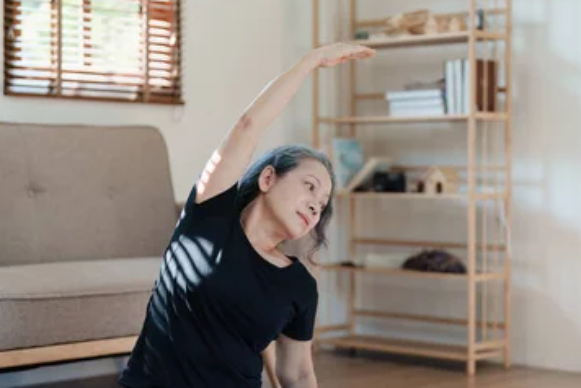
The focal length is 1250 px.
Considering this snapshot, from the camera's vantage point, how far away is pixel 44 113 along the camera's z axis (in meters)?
4.72

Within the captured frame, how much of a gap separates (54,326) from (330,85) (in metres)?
2.39

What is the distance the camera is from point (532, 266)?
4.96 meters

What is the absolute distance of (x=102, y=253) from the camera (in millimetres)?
4420

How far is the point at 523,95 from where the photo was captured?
16.3 feet

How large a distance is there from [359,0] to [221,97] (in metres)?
0.82

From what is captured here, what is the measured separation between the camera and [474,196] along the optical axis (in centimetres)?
473

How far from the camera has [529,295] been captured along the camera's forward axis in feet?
16.3

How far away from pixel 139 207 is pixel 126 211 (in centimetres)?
6

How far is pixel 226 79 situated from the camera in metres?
5.38

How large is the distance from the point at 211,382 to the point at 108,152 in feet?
6.64

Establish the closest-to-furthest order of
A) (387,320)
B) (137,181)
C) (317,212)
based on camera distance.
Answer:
(317,212), (137,181), (387,320)

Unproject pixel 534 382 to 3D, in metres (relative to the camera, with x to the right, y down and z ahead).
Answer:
(0.89, 0.69, 4.52)

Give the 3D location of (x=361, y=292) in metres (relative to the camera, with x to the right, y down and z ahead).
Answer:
(0.32, 0.44, 5.59)

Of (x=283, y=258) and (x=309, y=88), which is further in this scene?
(x=309, y=88)

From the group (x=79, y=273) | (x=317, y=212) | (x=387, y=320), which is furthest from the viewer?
(x=387, y=320)

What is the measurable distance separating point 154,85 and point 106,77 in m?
0.25

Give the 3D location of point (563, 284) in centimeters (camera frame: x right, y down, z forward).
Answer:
(108, 36, 485)

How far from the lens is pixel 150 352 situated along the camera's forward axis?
271 cm

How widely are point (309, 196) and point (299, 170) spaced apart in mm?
62

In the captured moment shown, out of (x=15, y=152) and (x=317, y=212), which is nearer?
(x=317, y=212)

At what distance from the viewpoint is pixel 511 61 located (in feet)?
16.4
